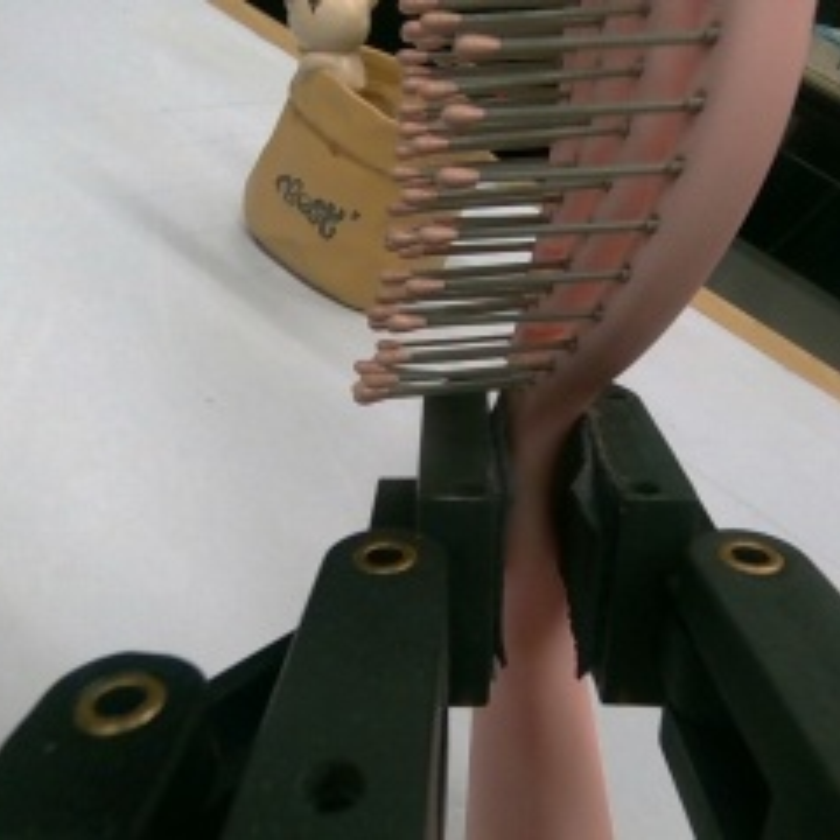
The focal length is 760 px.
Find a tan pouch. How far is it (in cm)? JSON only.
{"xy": [320, 190], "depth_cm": 27.5}
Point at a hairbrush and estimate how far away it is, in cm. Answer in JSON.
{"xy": [610, 103], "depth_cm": 7.8}
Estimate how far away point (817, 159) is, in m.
1.507
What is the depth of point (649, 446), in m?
0.086
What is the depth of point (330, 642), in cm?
6.1
